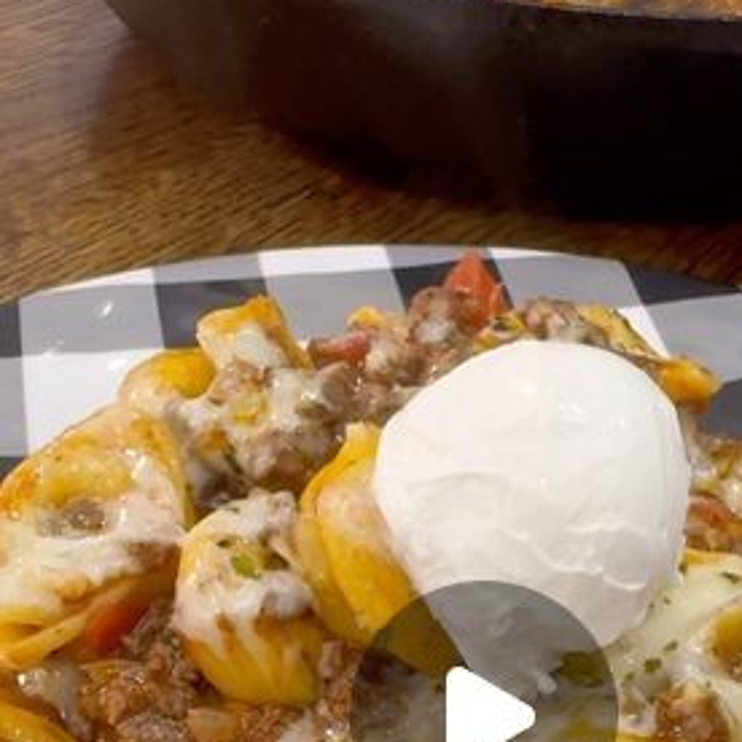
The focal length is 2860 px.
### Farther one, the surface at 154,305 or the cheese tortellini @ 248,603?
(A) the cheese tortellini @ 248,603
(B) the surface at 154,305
B

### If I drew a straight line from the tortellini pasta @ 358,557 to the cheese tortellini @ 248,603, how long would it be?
1.5 centimeters.

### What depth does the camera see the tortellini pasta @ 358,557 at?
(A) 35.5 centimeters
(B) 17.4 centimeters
A

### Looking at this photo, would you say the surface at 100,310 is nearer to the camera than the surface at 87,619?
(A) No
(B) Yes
A

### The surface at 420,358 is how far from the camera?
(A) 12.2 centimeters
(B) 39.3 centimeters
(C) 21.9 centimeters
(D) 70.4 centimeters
B

